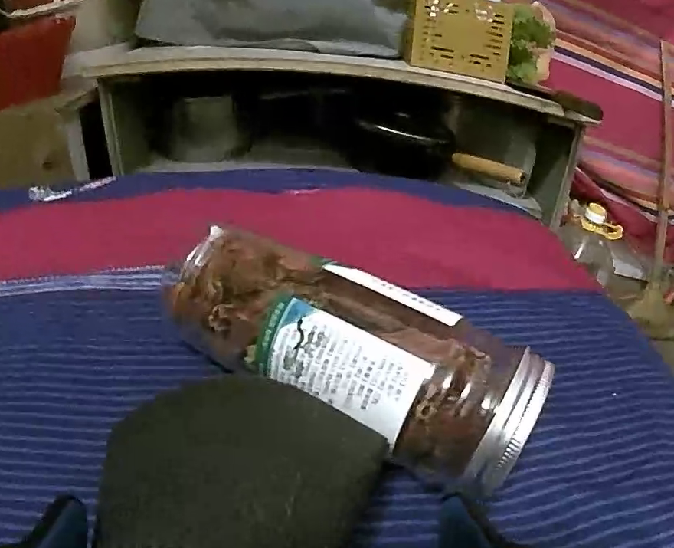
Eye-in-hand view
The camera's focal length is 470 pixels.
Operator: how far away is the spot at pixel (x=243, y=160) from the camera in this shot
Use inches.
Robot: It's roughly 31.3 inches from the lens.
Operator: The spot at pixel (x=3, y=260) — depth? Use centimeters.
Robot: The camera is 25.0 centimeters from the spot at pixel (x=3, y=260).
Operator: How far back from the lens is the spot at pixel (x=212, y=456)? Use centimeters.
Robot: Somewhere near 10.6 centimeters.
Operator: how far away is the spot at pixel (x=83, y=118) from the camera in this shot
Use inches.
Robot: I'd estimate 23.6 inches.
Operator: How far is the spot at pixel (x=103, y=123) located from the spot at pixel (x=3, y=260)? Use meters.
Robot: They're about 0.487 meters apart.
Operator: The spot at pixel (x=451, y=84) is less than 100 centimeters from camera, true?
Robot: Yes
